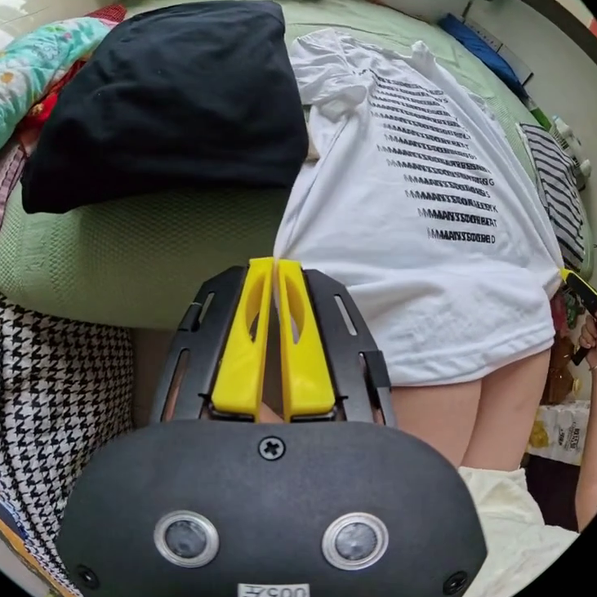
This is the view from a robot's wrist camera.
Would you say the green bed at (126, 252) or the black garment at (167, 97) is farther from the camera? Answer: The green bed.
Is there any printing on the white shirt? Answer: Yes, it has rows of black lettering printed on it.
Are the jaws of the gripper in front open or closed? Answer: They are closed or very nearly so, with the yellow tips close together.
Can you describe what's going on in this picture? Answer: A black and yellow gripper is held over a bed with a green cover, where a white T-shirt with repeated black lettering is spread out beside a folded black cloth item. A person's bare legs are visible next to the bed, and part of another yellow and black tool shows at the right edge. Other fabrics lie around, including a colourful one at the upper left and a striped one on the right.
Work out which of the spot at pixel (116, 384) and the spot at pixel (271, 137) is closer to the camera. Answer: The spot at pixel (271, 137).
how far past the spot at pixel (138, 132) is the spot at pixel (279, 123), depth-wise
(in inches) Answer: Approximately 2.7 in.
